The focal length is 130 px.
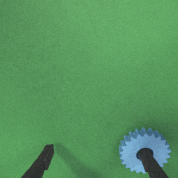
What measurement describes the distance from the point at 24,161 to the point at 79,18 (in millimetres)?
139

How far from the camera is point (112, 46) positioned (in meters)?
0.093

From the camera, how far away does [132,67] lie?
0.096m

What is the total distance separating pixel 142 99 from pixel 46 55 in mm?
82

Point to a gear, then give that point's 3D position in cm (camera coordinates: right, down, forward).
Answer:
(142, 142), at (4.5, 4.5, 10.6)

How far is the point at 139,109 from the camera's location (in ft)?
0.347

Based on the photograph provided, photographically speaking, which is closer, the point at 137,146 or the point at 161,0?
the point at 161,0

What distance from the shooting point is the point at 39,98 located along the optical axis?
4.38 inches

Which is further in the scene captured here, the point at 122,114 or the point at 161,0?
the point at 122,114

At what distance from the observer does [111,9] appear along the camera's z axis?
0.280 feet

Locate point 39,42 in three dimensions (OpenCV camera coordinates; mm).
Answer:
(-35, -34, 97)

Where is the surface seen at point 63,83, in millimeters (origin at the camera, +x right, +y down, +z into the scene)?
(-20, -5, 105)

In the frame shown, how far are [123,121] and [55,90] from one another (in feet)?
0.204

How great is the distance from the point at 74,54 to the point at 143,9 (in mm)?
55

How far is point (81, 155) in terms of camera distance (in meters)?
0.126

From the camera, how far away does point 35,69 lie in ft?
0.340

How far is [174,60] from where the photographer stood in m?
0.091
